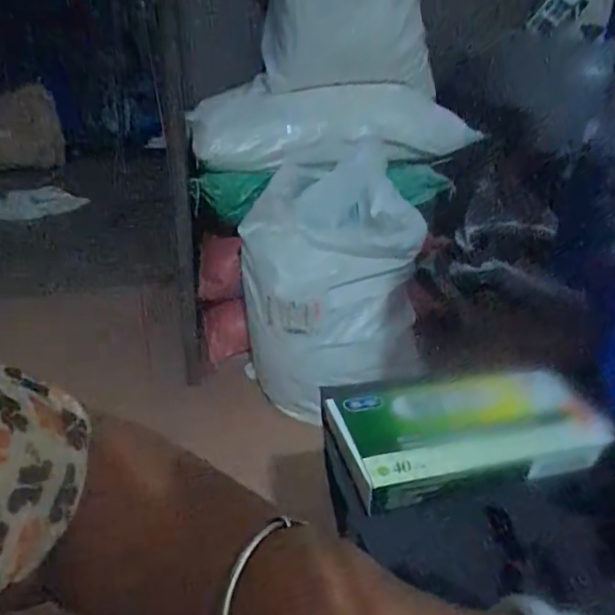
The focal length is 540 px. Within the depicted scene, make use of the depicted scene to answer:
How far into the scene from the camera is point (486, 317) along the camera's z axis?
168.1 centimetres

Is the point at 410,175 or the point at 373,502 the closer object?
the point at 373,502

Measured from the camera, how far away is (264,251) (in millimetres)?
1067

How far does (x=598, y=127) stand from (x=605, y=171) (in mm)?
126

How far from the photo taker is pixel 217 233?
124.2 centimetres

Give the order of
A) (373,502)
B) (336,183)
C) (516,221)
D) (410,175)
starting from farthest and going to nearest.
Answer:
(516,221), (410,175), (336,183), (373,502)

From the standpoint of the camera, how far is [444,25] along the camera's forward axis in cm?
132.5

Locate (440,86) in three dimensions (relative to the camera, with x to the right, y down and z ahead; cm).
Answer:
(33.6, -55.7, 135.7)

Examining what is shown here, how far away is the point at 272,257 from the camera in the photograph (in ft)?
3.476

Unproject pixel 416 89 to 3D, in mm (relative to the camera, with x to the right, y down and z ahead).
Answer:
(272, -541, 1340)

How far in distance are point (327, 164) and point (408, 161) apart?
22.0 centimetres

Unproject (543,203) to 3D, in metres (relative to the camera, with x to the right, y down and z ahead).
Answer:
(0.656, -0.289, 1.497)

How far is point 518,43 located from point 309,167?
722mm

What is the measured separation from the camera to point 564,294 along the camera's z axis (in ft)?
5.336

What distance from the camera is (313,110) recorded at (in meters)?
1.190

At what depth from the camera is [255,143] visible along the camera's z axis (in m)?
1.154

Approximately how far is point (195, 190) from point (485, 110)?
0.795 metres

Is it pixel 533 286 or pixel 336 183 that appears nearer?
pixel 336 183

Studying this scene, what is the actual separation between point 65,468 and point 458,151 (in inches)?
51.26

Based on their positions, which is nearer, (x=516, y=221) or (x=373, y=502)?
(x=373, y=502)

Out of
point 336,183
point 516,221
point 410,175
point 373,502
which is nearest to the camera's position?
point 373,502

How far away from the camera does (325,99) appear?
1190 millimetres

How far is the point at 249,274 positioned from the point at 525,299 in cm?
95.4
